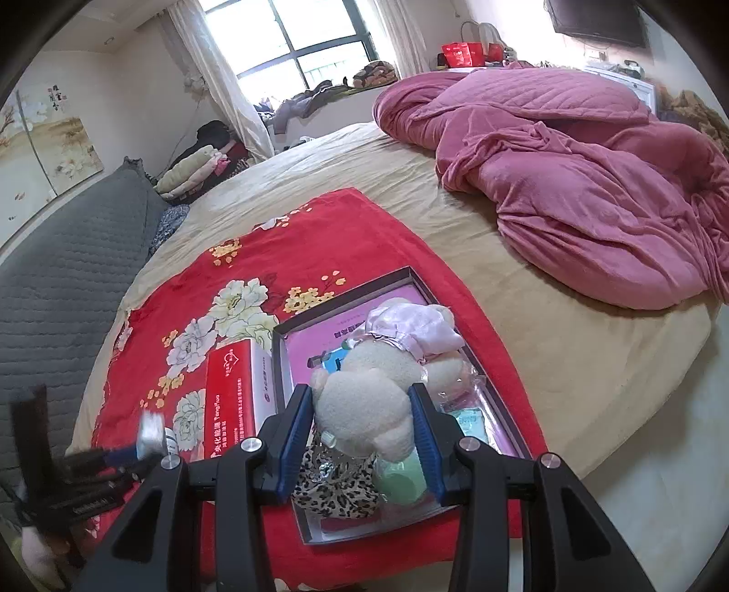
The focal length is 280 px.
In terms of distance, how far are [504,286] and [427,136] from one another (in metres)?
0.614

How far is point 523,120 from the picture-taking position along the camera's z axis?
43.8 centimetres

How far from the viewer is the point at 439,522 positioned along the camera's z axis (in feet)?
0.672

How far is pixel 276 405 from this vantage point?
0.311 m

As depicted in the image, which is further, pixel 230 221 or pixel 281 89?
pixel 281 89

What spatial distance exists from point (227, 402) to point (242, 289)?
34.1 centimetres

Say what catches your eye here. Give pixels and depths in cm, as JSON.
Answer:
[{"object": "crumpled pink quilt", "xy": [569, 182], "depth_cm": 27.6}, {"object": "cream plush toy", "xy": [373, 387], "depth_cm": 10.8}, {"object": "tray", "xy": [291, 359], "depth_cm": 38.8}, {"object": "red-and-white box", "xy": [237, 387], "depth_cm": 28.2}]

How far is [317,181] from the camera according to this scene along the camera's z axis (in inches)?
34.76

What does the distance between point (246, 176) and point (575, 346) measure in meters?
1.718

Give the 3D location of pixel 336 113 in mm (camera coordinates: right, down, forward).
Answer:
(-252, -2090, 2282)

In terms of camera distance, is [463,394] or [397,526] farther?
[463,394]

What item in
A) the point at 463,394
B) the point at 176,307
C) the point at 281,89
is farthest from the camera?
the point at 281,89

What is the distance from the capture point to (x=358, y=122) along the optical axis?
2.388 metres

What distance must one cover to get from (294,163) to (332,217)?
83.7cm

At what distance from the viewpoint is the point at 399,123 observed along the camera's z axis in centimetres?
79.4

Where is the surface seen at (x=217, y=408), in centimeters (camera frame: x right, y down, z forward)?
(-16.0, 9.9, 26.8)

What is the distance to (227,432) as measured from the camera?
9.66 inches

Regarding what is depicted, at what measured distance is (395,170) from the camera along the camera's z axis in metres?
0.752
